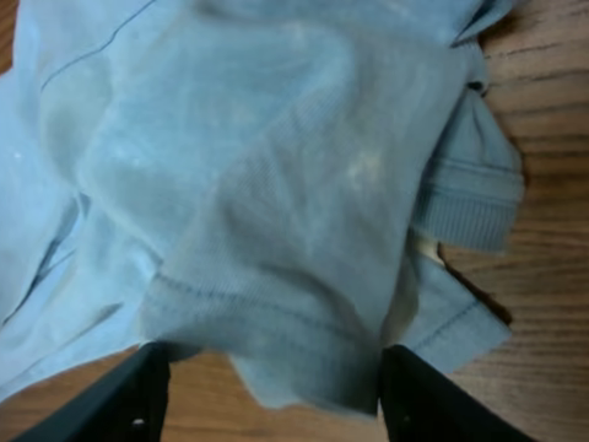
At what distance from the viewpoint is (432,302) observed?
0.495ft

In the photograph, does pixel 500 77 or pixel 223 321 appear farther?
pixel 500 77

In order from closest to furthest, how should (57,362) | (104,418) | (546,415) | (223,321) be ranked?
(104,418), (223,321), (546,415), (57,362)

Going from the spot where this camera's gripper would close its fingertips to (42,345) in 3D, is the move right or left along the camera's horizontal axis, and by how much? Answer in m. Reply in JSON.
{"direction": "left", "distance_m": 0.164}

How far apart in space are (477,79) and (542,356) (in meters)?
0.10

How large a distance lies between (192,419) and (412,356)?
18.7cm

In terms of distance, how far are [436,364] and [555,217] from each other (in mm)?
68

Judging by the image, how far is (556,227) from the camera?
0.430 feet

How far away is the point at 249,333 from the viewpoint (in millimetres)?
101

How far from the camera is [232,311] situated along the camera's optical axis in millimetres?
100

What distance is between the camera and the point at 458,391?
71mm

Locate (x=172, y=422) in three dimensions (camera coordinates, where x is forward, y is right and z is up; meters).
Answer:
(0.236, -0.074, -0.122)

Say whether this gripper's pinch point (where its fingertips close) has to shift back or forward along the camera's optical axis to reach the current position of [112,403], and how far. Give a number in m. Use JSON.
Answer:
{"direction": "back", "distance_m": 0.031}

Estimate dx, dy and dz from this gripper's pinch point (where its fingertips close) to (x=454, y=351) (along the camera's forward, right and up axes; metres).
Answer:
(0.057, 0.065, -0.015)

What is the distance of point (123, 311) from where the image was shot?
21.7 centimetres

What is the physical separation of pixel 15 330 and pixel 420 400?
0.30 m

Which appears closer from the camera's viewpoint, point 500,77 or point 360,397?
point 360,397

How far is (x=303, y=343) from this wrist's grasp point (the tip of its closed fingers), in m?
0.01

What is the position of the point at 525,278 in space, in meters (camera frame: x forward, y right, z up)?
(0.138, 0.078, -0.019)

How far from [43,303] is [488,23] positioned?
0.910 feet

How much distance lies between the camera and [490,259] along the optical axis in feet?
0.46

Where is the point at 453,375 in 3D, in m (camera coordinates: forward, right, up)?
(0.156, 0.061, -0.059)

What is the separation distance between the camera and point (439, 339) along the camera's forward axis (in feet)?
0.50

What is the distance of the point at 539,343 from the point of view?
0.14 meters

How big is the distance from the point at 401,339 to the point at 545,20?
117mm

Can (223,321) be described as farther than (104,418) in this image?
Yes

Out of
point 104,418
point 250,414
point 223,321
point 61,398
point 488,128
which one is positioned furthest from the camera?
point 61,398
